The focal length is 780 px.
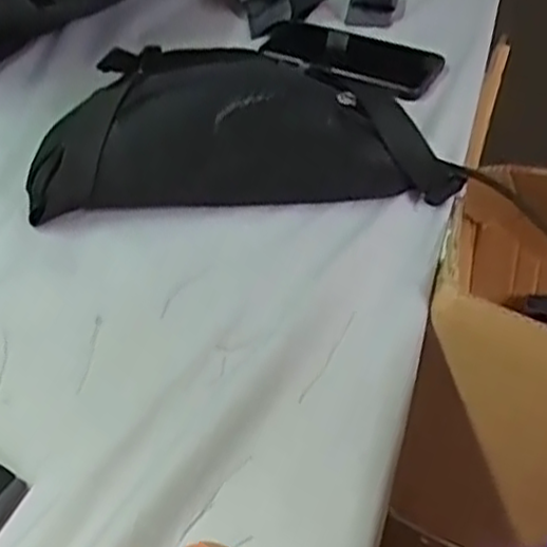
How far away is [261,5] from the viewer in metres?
0.777

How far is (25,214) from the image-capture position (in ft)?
1.823

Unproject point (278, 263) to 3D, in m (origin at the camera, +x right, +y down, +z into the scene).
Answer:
(0.003, -0.007, 0.519)

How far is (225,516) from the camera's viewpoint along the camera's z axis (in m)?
0.396

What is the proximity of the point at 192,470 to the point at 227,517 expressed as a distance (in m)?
0.038

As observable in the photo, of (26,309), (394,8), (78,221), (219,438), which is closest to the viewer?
(219,438)

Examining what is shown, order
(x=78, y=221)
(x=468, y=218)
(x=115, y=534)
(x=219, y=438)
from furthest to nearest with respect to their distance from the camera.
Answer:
1. (x=468, y=218)
2. (x=78, y=221)
3. (x=219, y=438)
4. (x=115, y=534)

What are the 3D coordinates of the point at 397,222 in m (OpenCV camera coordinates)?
(0.088, -0.036, 0.554)

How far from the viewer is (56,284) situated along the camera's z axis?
1.673 ft

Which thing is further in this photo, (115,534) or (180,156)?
(180,156)

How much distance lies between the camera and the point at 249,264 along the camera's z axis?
513 mm

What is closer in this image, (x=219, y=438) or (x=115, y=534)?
(x=115, y=534)

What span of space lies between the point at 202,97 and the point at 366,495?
31.6 cm

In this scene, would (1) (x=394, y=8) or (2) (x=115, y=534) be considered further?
(1) (x=394, y=8)

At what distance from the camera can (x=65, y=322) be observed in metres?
0.488

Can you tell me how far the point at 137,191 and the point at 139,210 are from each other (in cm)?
1.7

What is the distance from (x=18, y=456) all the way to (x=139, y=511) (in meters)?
0.075

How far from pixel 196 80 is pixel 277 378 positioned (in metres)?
0.241

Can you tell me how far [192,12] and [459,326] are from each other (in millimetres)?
474

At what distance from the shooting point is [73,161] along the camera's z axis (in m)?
0.555

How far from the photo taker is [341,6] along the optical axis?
79.8cm

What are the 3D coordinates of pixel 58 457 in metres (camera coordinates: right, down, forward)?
(-0.118, 0.101, 0.420)

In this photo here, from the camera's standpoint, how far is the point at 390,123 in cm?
54.9
